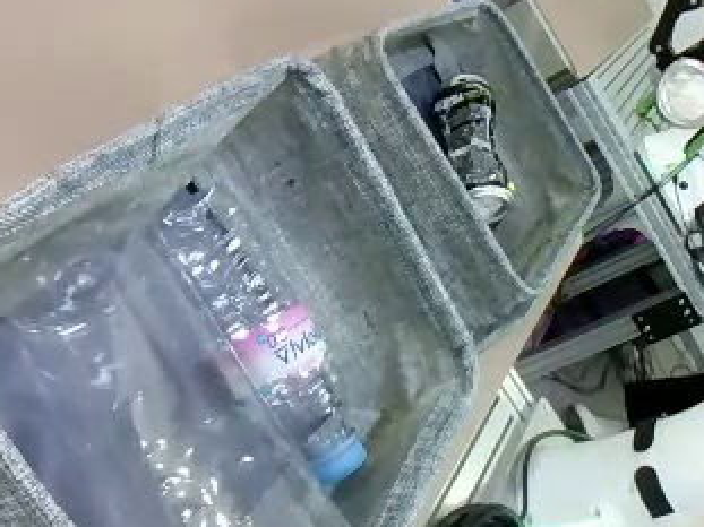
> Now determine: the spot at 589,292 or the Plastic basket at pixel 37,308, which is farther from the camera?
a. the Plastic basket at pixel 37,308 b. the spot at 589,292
b
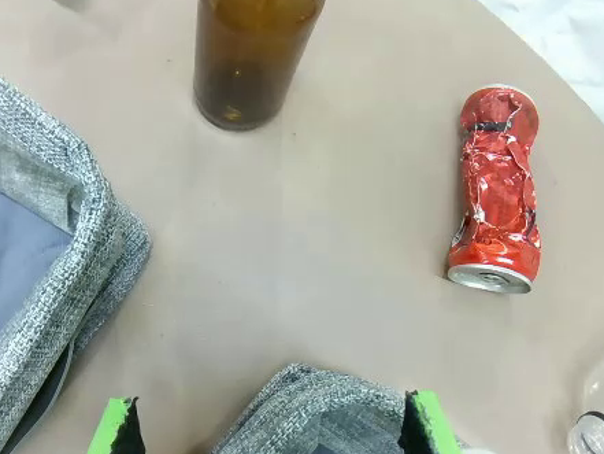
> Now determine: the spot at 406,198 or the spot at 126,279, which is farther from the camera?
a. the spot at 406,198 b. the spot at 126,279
a
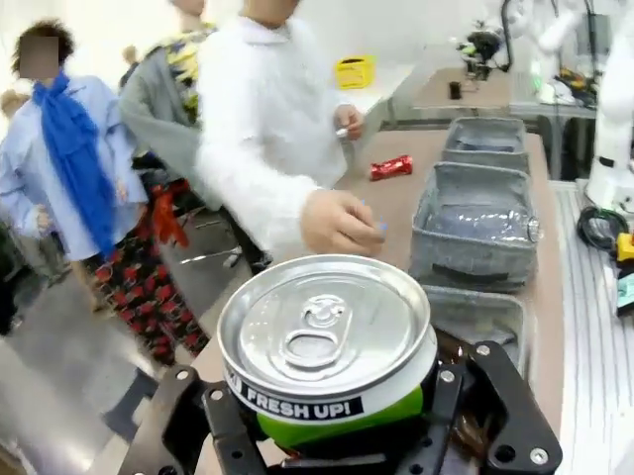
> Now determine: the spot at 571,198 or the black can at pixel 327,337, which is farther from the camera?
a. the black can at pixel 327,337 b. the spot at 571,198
b
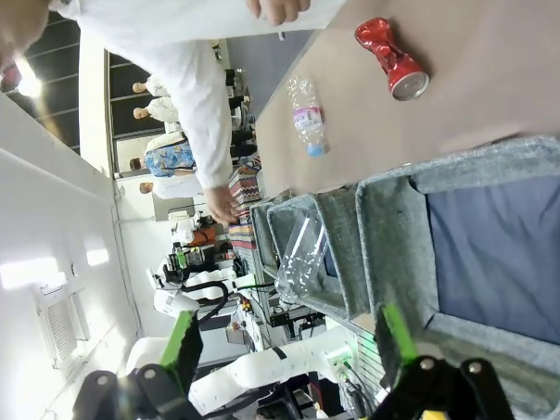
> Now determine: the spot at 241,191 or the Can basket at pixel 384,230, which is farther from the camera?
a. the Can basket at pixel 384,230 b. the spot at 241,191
b
